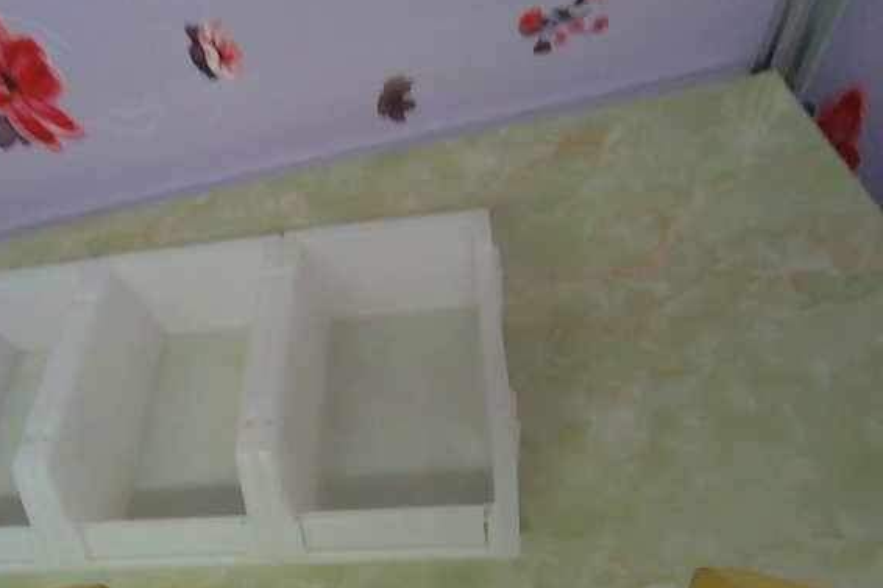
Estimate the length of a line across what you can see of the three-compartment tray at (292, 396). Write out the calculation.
Real size ≈ 18.3 cm
Edge pixels: (193, 246), (203, 563)
Apparent size = √((203 − 193)² + (563 − 246)²) = 317 px
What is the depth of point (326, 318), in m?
0.40
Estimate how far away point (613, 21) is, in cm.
46.5
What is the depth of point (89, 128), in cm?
49.1
